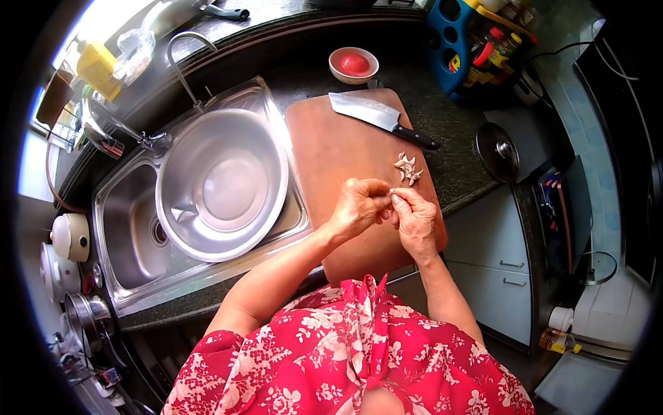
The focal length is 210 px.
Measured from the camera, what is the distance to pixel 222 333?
0.184 m

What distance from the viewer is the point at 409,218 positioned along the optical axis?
0.973 feet

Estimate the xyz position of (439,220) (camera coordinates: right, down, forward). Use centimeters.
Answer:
(20.8, 2.4, 42.1)

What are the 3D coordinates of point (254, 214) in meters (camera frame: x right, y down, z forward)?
(-0.209, 0.012, 0.474)

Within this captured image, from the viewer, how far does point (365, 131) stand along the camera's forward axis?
424 millimetres

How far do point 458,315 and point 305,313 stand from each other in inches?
9.74

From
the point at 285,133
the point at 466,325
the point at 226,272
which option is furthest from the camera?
the point at 285,133

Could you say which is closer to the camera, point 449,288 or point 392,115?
point 449,288

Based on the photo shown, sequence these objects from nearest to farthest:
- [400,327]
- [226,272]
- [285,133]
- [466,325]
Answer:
1. [400,327]
2. [466,325]
3. [226,272]
4. [285,133]

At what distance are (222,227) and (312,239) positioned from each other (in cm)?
31.4

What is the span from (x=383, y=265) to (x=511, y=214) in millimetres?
559

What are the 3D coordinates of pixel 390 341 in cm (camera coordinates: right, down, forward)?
(5.0, 13.7, 18.6)

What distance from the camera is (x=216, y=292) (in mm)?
386

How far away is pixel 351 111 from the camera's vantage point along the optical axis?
42.3cm

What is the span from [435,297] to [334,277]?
0.622ft

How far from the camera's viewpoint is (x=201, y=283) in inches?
15.07

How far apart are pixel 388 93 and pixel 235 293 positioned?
1.694ft

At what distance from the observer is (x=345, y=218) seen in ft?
0.919

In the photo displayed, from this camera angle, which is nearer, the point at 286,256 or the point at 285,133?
the point at 286,256

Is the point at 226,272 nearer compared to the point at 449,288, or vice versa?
the point at 449,288

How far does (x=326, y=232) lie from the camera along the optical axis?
282mm

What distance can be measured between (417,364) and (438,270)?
170 millimetres

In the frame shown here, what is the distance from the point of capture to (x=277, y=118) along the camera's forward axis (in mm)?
441
